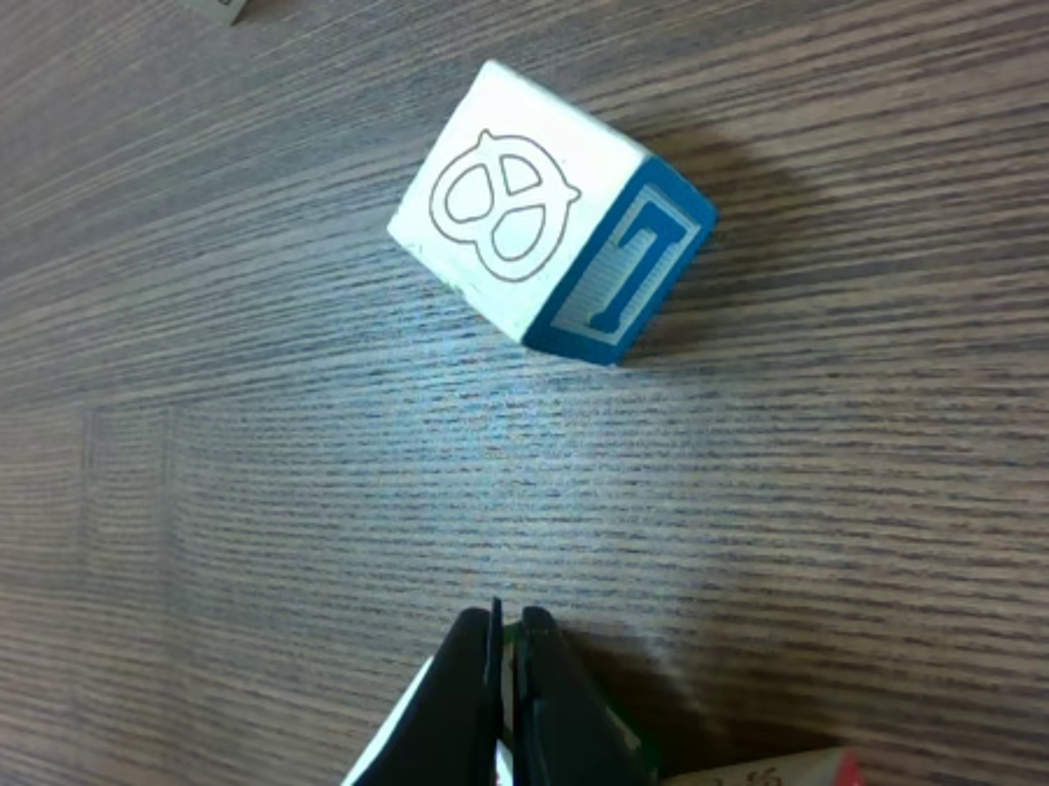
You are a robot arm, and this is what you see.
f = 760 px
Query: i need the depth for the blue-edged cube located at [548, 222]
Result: About 9.7 centimeters
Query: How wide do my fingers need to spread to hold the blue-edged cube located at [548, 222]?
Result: About 2.9 centimeters
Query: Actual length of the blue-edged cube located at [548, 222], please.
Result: About 4.2 centimeters
